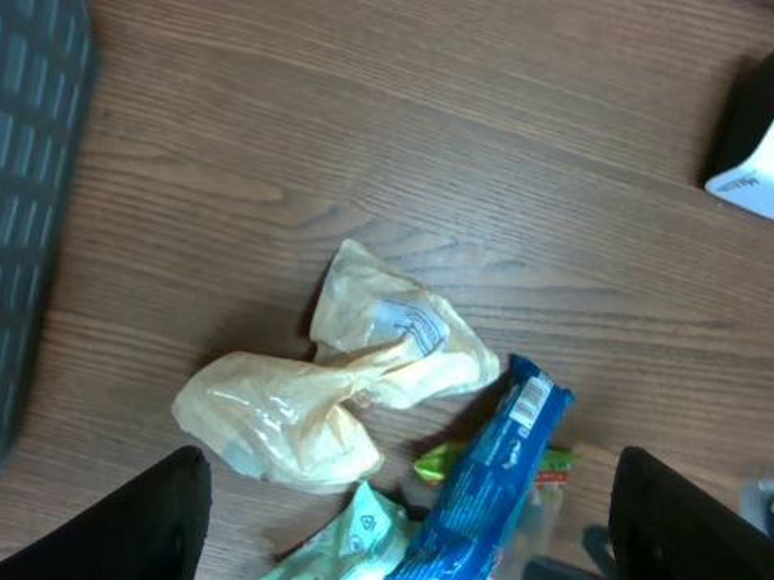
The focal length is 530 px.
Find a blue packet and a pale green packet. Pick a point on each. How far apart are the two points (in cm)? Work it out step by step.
Blue packet: at (463, 534), depth ~ 33.3 cm
Pale green packet: at (357, 550), depth ~ 34.6 cm
Offset in the image plane ~ 7.1 cm
Depth offset = 34.6 - 33.3 = 1.3 cm
Total distance = sqrt(offset in the image plane**2 + depth offset**2) = sqrt(7.1**2 + 1.3**2) = 7.2 cm
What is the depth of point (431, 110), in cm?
38.8
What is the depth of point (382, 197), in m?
0.38
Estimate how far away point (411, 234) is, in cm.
38.8
